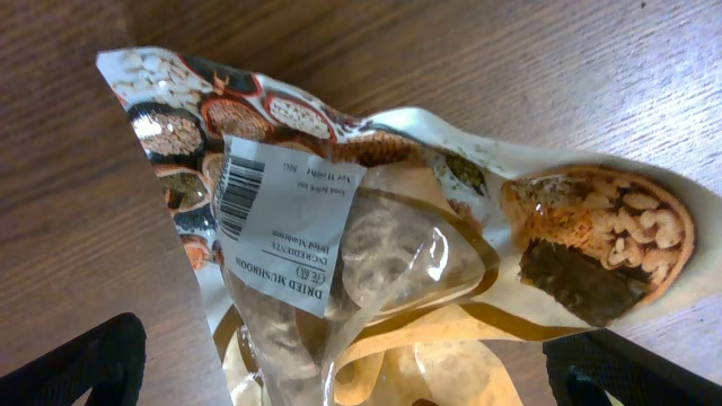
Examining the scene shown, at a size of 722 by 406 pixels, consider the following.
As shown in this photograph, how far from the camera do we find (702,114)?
0.427 ft

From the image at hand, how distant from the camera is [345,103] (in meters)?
0.119

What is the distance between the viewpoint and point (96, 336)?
7.7 cm

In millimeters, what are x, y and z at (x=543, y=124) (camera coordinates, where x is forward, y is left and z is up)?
(127, -63, 28)

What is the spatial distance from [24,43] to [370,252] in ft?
0.379

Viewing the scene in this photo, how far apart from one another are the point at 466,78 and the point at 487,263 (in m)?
0.061

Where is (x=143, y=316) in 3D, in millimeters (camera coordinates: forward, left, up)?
(151, 90, -47)

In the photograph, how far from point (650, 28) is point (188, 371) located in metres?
0.223

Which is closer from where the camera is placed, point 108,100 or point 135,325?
point 135,325

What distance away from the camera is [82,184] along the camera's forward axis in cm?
12.4

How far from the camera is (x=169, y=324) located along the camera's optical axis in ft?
0.504

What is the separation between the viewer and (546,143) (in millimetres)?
131

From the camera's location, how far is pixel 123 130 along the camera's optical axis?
117 millimetres

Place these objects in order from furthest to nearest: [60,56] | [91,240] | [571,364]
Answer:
1. [91,240]
2. [60,56]
3. [571,364]

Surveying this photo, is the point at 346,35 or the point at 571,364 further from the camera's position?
the point at 346,35

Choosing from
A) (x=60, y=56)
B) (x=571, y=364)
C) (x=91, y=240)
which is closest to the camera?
(x=571, y=364)

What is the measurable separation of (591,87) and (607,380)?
94mm

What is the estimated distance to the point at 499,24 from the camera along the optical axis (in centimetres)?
11.2

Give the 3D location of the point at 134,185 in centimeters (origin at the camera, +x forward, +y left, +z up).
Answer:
(12.6, 7.8, 0.6)

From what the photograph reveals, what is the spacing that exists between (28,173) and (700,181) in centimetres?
24.5

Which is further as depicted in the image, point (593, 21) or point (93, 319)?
point (93, 319)

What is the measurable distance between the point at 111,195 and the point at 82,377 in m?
0.074

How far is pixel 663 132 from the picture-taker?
0.132 metres
